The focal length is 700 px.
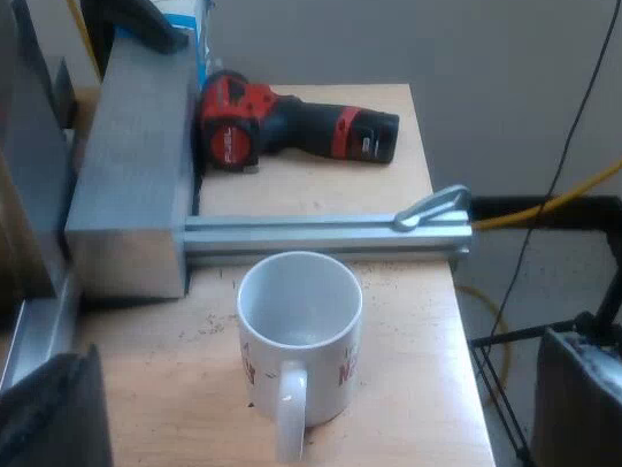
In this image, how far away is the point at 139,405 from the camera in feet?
1.635

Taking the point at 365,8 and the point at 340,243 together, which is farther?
the point at 365,8

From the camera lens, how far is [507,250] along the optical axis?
1.647m

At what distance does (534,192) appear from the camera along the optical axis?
1.580 m

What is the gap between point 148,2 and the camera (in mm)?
693

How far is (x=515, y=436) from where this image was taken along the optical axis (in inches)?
50.05

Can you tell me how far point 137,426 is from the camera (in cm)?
48.6

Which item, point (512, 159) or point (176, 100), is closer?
point (176, 100)

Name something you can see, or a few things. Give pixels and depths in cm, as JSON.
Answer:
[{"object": "mug", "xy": [300, 327], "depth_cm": 51.3}]

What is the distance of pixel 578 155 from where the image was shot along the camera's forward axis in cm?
149.6

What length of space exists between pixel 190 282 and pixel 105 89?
8.09 inches

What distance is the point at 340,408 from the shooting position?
48.9 centimetres

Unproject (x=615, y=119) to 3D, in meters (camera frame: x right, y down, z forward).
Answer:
(0.614, -0.230, 1.429)

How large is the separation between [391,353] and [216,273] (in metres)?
0.162

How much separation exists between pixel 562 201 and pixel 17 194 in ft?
2.679

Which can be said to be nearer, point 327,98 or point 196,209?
point 196,209

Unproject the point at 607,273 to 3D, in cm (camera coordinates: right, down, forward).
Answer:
(67.1, 9.0, 159.4)

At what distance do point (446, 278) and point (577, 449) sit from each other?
1.626ft
